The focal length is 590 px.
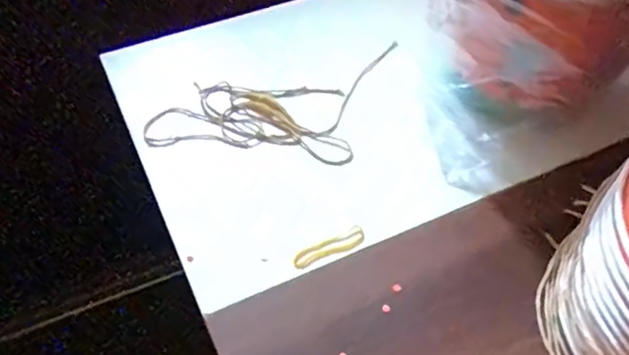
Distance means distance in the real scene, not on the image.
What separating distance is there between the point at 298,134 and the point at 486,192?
15.4cm

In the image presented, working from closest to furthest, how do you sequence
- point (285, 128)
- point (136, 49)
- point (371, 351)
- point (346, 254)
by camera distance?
1. point (371, 351)
2. point (346, 254)
3. point (285, 128)
4. point (136, 49)

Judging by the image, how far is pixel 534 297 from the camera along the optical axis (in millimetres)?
384

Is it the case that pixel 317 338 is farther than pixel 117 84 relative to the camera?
No

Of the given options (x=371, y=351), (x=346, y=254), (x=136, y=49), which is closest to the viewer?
(x=371, y=351)

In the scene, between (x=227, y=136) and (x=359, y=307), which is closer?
(x=359, y=307)

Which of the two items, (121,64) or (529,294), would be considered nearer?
(529,294)

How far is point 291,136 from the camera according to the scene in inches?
18.66

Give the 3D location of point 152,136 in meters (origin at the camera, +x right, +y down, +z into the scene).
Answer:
(-0.130, -0.033, 0.475)

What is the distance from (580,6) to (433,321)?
212 millimetres

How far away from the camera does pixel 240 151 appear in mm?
467

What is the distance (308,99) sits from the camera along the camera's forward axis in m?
0.51

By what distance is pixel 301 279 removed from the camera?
396 mm

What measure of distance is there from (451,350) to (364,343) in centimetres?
5.3

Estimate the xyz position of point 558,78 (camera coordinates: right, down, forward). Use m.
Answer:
(0.157, -0.064, 0.379)

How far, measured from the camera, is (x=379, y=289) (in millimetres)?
386

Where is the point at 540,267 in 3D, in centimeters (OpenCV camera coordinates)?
(15.2, 6.0, 39.6)

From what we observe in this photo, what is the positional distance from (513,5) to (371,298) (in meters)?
0.21

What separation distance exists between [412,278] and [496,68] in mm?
157

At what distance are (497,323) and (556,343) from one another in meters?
0.04

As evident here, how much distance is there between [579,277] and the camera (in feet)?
1.15

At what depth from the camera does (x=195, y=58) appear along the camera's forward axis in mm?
601

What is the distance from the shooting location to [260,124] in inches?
19.02
